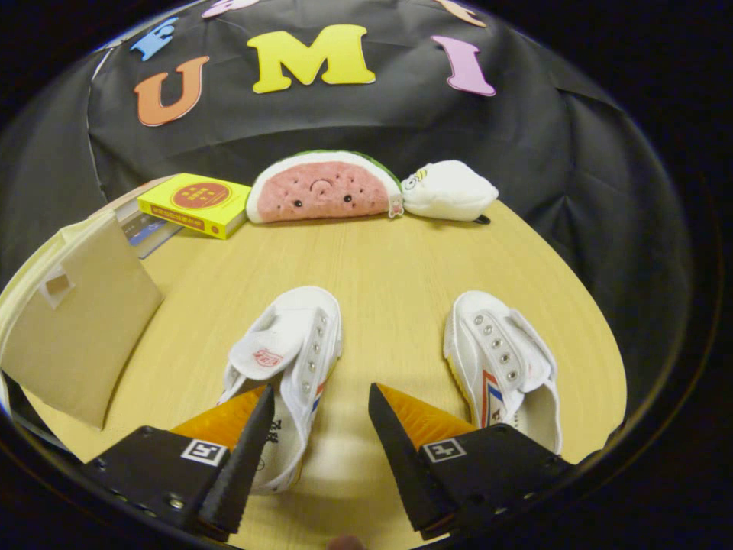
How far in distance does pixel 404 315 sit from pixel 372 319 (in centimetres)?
3.5

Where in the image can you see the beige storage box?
(75, 321)

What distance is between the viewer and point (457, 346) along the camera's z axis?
0.661 ft

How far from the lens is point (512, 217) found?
0.547 m

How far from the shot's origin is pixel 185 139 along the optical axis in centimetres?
48.5

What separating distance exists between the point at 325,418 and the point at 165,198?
0.545 m

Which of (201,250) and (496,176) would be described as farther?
(496,176)

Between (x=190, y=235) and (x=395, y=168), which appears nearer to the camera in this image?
(x=190, y=235)

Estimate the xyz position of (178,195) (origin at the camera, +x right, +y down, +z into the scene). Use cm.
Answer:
(-39.2, -20.1, 38.4)

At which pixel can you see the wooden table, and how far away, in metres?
(396,260), 0.357 metres

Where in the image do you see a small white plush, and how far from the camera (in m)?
(448,192), 0.402 m

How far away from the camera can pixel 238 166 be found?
0.585m

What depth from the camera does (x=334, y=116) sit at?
1.727ft

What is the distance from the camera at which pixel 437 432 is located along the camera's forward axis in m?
0.086

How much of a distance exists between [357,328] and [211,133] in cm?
74.1

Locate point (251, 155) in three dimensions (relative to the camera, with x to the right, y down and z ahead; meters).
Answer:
(-0.313, -0.401, 0.570)

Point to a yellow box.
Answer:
[198,202]

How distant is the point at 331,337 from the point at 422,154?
2.145 feet

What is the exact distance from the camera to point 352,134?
1.857ft

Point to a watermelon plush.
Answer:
(324,189)

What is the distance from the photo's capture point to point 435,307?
274 millimetres

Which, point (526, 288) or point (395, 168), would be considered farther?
point (395, 168)
